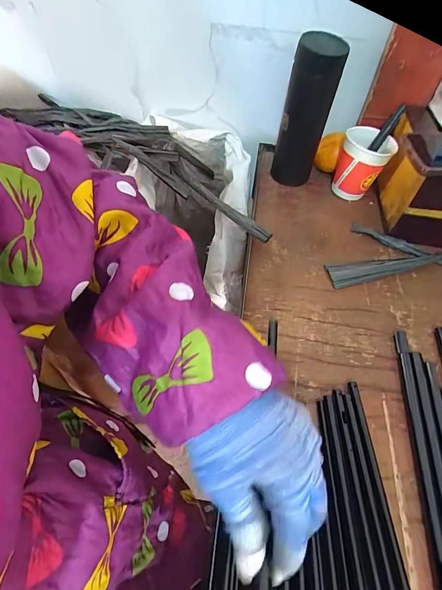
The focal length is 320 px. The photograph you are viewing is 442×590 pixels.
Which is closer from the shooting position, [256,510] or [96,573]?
[256,510]

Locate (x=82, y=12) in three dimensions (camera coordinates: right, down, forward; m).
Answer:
(-0.199, -0.405, 0.463)

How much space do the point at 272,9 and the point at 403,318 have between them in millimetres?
406

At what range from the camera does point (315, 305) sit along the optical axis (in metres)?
0.395

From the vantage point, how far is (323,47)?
40.5 centimetres

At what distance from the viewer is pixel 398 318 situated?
38.9 centimetres

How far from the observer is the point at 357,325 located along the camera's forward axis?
1.250 ft

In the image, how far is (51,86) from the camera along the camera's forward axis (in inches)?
22.21

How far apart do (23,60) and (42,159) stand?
0.475 meters

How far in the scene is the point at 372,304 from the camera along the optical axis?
1.312 feet

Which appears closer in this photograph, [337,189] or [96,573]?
[96,573]

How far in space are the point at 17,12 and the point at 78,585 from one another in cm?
70.1

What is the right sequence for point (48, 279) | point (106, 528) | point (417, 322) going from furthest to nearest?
point (417, 322) > point (106, 528) > point (48, 279)

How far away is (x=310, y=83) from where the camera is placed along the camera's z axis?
40.2 centimetres

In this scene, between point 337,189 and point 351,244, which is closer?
point 351,244

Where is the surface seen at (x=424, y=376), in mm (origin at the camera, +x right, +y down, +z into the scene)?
(215, 86, 341)

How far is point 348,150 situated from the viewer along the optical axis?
484mm

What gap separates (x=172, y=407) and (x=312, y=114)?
0.431m

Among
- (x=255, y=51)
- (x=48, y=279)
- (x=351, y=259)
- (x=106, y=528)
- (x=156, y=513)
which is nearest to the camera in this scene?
(x=48, y=279)

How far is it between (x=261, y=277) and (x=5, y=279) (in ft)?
0.928

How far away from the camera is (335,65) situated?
39.3 cm

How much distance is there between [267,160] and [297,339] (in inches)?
15.41

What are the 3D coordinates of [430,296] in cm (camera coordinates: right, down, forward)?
(27.0, 0.2, 41.6)
